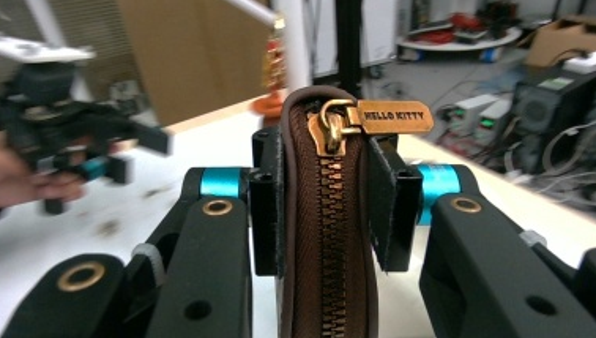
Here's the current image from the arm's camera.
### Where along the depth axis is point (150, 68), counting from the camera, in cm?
153.9 centimetres or so.

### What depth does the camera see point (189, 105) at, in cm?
Looks like 170.5 centimetres.

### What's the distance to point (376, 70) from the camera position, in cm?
About 253.7 centimetres.

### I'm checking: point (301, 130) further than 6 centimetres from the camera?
Yes

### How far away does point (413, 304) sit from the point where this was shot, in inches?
I'd say 9.9 inches.

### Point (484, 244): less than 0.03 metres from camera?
No

